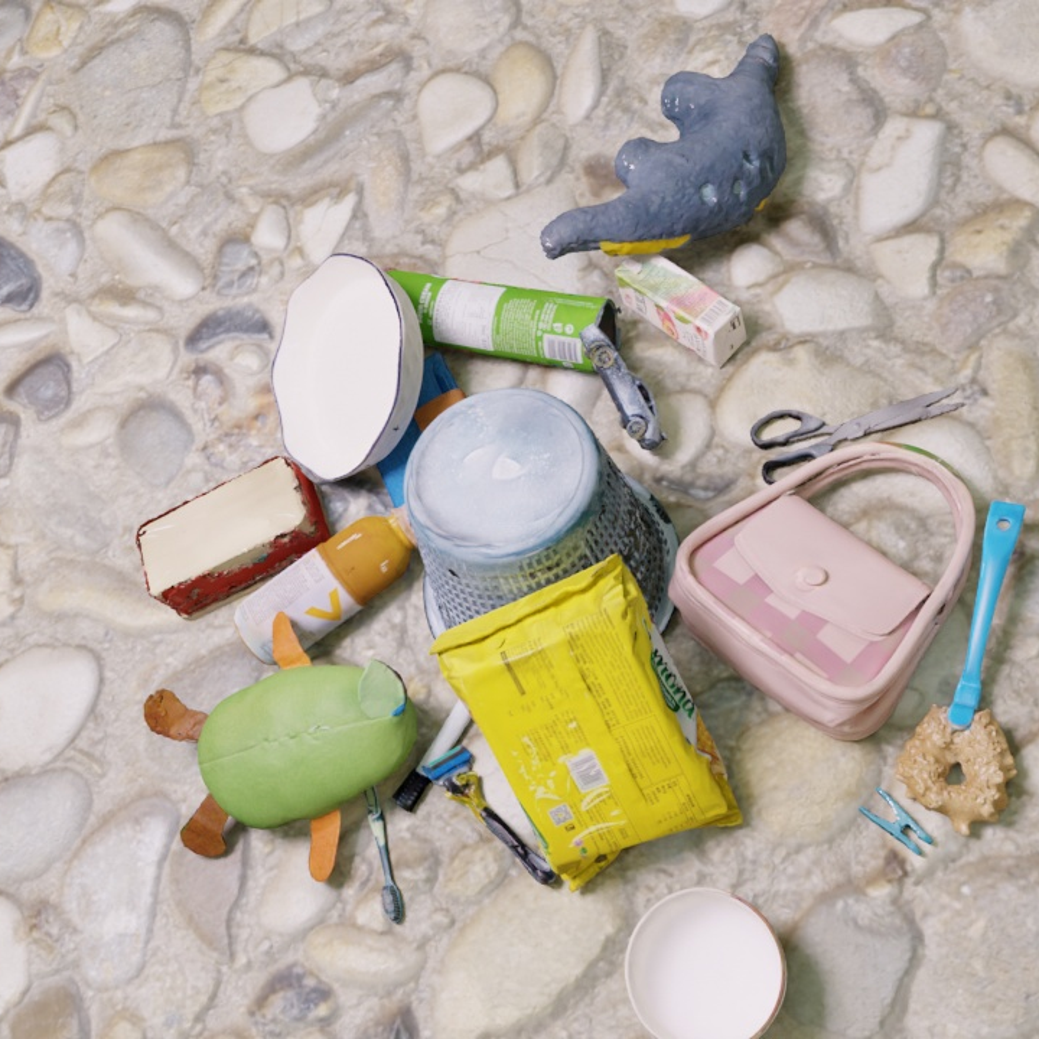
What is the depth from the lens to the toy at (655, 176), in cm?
120.4
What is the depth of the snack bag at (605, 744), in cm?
97.3
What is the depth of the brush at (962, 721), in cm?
98.3
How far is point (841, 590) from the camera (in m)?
0.99
